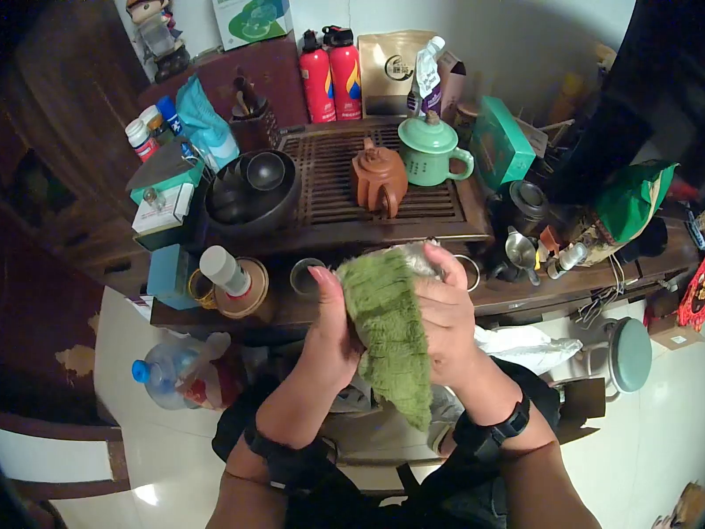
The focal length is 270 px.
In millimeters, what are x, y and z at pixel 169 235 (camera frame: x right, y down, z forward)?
(-364, -60, 447)

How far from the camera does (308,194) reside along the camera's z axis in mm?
458

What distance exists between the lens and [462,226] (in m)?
0.406

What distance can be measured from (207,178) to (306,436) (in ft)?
1.491

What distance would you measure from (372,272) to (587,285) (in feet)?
1.835

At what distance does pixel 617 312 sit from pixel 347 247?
1034 mm

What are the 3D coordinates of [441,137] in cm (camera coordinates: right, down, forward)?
(13.5, -19.7, 37.0)

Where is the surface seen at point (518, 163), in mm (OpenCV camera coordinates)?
(274, -171, 370)

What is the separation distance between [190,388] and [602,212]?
0.879 m

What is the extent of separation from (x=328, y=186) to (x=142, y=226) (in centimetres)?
37.8

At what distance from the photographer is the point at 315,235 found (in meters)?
0.444

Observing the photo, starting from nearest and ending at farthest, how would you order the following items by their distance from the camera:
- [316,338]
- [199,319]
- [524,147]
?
[316,338] → [524,147] → [199,319]

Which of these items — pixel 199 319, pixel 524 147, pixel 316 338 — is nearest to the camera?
pixel 316 338

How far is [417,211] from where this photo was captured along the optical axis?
17.35 inches

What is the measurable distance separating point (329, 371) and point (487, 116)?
1.817 feet

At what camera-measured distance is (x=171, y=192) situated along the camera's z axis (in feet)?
1.359

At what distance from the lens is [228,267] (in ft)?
1.094

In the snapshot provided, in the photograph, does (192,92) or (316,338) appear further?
(192,92)

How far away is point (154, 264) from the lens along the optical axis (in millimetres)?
409

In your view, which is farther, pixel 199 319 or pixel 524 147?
pixel 199 319

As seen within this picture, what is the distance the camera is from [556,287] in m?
0.434

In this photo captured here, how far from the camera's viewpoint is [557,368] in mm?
699
